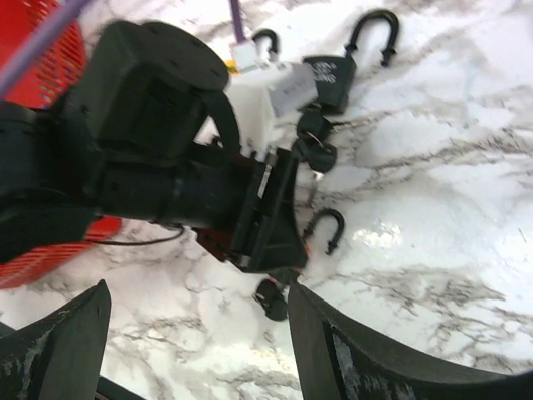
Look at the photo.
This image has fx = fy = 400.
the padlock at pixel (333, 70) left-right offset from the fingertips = 12 cm right
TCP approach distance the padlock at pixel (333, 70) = 28 cm
